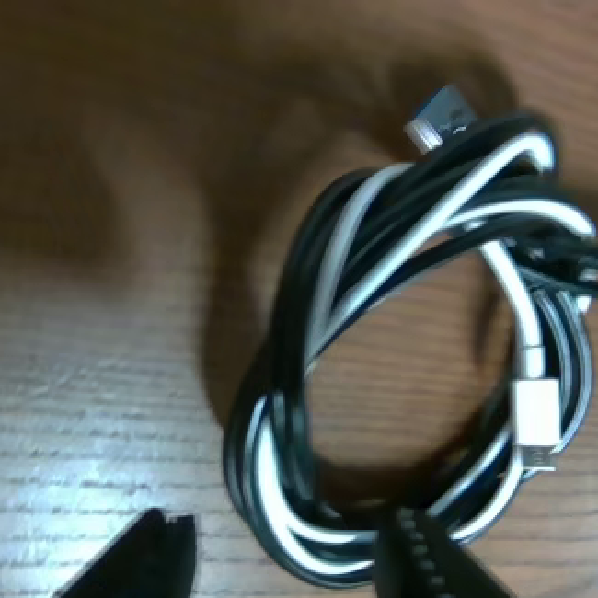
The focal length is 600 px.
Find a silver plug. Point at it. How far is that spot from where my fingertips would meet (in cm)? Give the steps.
Where the fingertips would meet: pixel (282, 543), depth: about 9.5 cm
Silver plug: pixel (442, 116), depth: about 13.5 cm
Forward = object depth - fingertip depth = 13.5 - 9.5 = 4.0 cm
Right of the fingertips: about 3.6 cm
Down from the fingertips: about -8.3 cm
Total distance = sqrt(forward^2 + right^2 + down^2) = sqrt(4.0^2 + 3.6^2 + (-8.3)^2) = 9.9 cm
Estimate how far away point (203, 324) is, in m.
0.141
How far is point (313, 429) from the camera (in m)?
0.162
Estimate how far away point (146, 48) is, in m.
0.120
